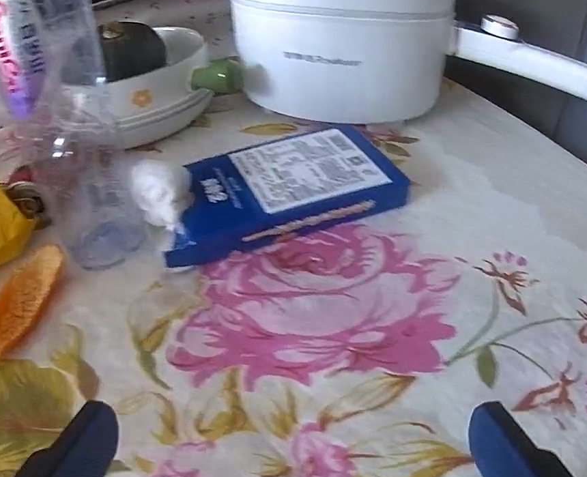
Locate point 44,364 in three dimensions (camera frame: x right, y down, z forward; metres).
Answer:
(-0.147, 0.070, 0.208)

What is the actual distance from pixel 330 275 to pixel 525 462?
186 millimetres

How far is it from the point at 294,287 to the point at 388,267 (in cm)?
6.1

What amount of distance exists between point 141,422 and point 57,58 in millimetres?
186

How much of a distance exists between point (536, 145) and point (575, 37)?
203mm

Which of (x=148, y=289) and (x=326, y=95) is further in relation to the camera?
(x=326, y=95)

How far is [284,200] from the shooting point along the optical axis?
268 mm

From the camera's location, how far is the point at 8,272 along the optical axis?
26.2 cm

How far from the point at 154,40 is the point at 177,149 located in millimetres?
115

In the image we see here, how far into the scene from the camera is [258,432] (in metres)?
0.183

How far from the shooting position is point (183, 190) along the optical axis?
10.13 inches

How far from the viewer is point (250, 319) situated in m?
0.232

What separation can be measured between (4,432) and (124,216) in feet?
0.503

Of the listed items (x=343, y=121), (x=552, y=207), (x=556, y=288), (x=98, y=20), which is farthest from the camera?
(x=98, y=20)

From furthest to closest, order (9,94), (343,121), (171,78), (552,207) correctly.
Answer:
(343,121) → (171,78) → (552,207) → (9,94)

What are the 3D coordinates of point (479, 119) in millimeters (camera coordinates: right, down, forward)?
(204, -137, 420)

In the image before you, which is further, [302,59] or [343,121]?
[343,121]

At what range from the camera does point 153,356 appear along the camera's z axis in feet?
0.702

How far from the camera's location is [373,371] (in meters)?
0.204

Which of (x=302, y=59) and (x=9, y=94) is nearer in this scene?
(x=9, y=94)

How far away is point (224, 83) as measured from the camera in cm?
34.3

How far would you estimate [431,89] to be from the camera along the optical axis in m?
0.384

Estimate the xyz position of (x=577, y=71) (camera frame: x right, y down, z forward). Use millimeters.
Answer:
(273, -171, 318)
